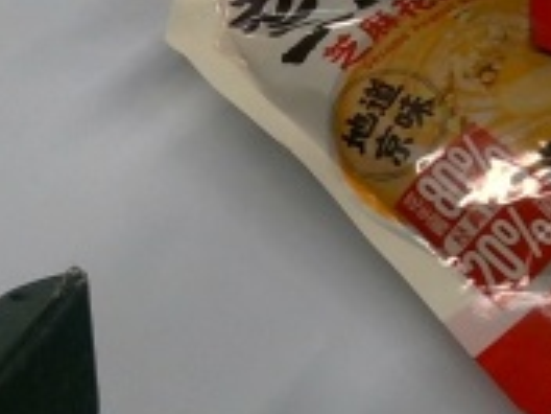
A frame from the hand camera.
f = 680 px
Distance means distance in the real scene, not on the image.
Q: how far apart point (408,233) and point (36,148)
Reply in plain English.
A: About 0.107 m, straight-line.
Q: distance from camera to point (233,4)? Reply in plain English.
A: Maybe 0.177 m.
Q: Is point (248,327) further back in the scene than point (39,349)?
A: Yes.
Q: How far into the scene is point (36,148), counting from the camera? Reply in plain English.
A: Around 0.190 m.
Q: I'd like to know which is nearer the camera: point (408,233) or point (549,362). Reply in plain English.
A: Should be point (549,362).
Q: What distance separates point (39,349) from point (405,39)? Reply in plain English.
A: Just about 0.115 m.
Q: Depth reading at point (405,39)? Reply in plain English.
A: I'd say 0.160 m.
